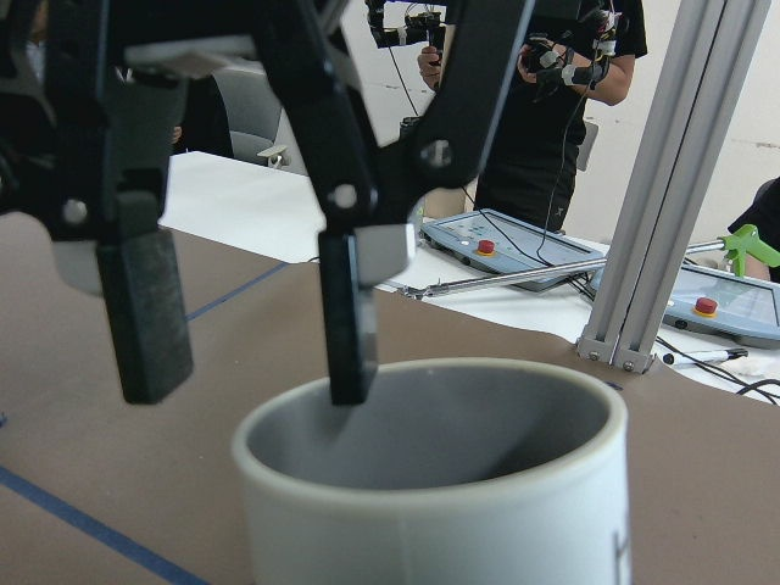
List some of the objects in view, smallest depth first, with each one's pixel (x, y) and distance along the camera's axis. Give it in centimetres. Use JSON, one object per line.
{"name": "white cup", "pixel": [466, 471], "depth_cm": 15.9}
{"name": "aluminum extrusion post", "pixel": [711, 49], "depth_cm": 43.0}
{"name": "blue gray control box", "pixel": [706, 300], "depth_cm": 86.5}
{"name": "silver metal rod", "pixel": [440, 289], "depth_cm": 88.7}
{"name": "blue gray control box", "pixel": [488, 240], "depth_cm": 101.2}
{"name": "green clamp", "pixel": [746, 240], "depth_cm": 101.8}

